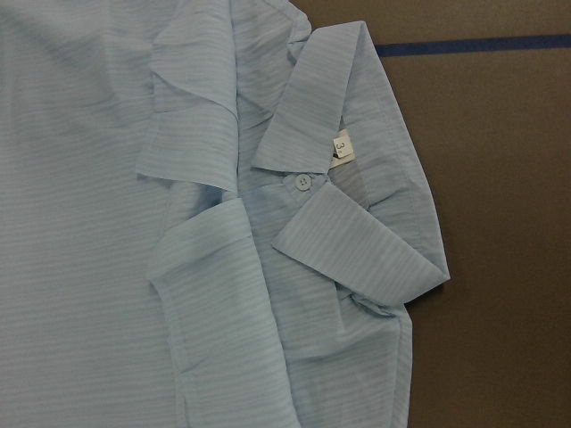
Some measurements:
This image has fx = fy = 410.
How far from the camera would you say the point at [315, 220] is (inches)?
11.7 inches

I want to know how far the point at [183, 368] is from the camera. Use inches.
11.0 inches

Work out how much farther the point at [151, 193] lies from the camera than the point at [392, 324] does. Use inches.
2.6 inches

